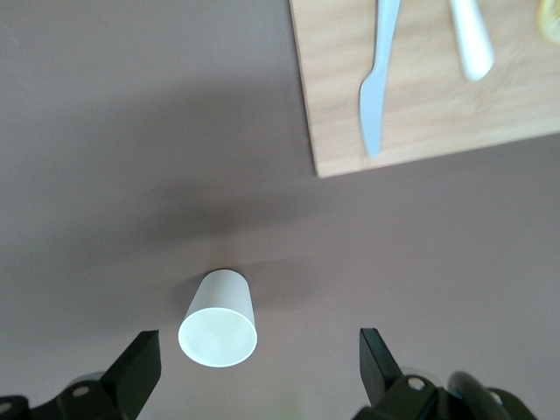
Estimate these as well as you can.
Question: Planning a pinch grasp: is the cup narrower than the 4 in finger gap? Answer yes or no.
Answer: yes

